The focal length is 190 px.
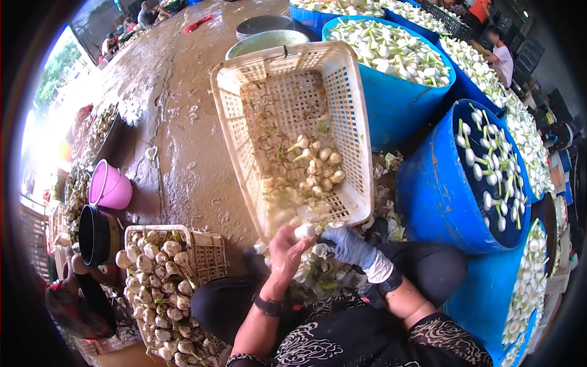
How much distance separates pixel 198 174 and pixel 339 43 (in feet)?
2.579

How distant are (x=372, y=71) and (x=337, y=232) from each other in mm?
446

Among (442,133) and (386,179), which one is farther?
(386,179)

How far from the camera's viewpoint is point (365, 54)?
48.3cm

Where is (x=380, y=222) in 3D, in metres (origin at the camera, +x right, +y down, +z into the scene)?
(0.294, 0.146, 0.694)

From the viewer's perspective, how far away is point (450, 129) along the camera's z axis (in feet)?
1.286

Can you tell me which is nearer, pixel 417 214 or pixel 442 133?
pixel 442 133

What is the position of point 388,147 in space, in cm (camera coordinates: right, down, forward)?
(39.8, -18.6, 83.3)

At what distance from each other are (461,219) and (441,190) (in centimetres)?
10.9

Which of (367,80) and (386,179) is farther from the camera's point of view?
(386,179)

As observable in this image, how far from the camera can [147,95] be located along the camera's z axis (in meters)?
0.916

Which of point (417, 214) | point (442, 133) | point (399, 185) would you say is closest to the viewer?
point (442, 133)

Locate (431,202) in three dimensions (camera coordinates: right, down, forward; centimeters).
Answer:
(40.1, 5.1, 49.9)

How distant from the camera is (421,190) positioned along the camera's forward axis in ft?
1.834

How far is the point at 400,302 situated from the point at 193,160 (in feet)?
3.202

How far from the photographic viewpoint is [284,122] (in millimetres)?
659

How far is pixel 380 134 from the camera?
2.514ft

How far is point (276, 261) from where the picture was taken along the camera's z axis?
328 mm

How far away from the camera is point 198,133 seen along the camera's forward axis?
2.811 ft

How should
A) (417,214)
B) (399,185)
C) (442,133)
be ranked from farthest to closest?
(399,185), (417,214), (442,133)

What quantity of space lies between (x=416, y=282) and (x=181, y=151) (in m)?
1.109

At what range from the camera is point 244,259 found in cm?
65.8

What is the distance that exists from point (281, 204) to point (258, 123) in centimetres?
30.8
